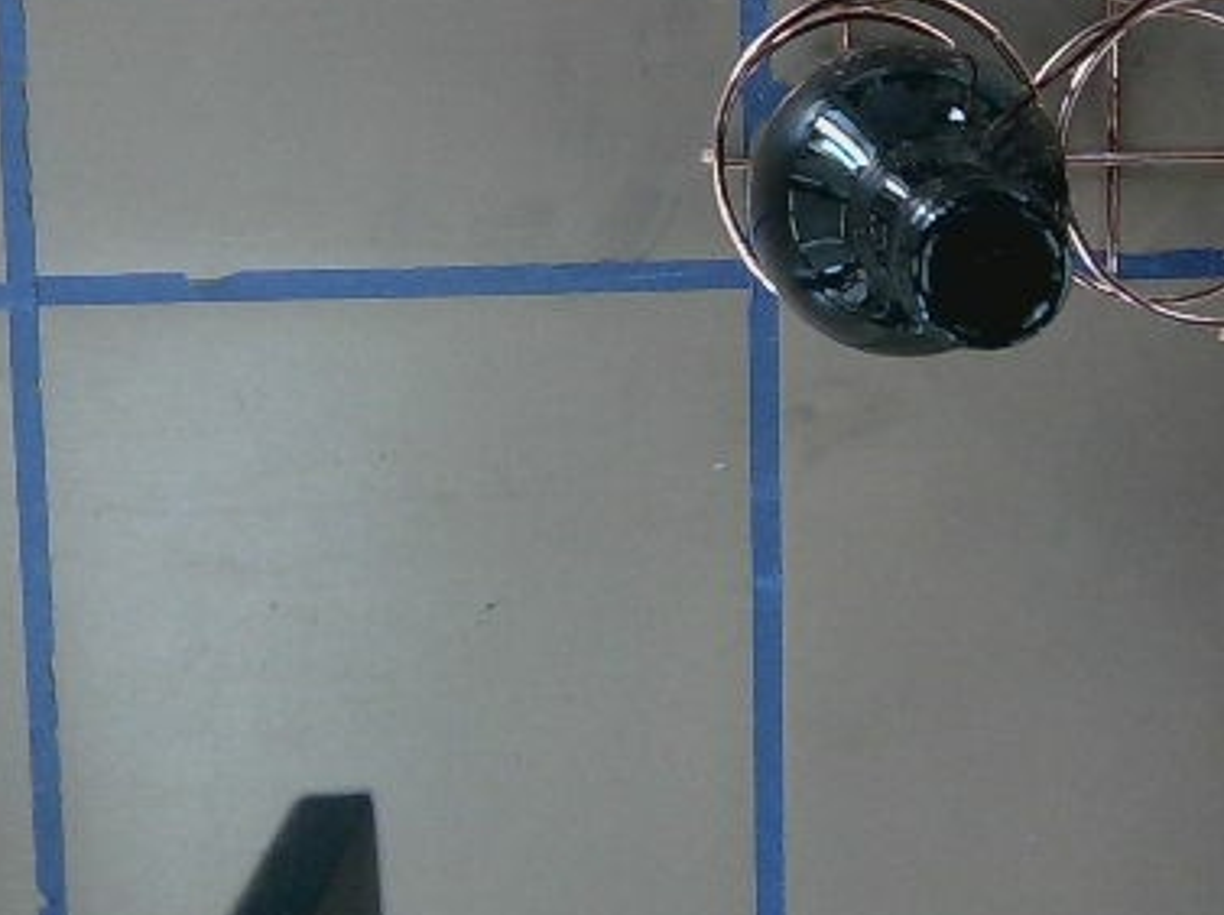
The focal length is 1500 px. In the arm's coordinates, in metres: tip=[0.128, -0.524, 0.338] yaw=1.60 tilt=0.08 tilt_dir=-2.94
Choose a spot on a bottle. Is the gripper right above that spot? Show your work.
Bottle: pixel (920, 261)
Spot straight below the gripper: (771, 427)
Gap right in the image: about 0.021 m
Gap up in the image: about 0.058 m
Image right, in the arm's axes = (cos(yaw), sin(yaw)) = (cos(1.60), sin(1.60)) = (-0.029, 1.000)
Image up, in the arm's axes = (-sin(yaw), cos(yaw)) = (-1.000, -0.029)
Move = gap right * image right + gap up * image up = 0.021 * (-0.029, 1.000) + 0.058 * (-1.000, -0.029) = (-0.059, 0.019) m
Target = tip + move = (0.128, -0.524) + (-0.059, 0.019) = (0.069, -0.505) m
Distance to move = sqrt((-0.059)^2 + 0.019^2) = 0.062 m
Lined up (within 0.02 m)? 0.062 >= 0.02, so no
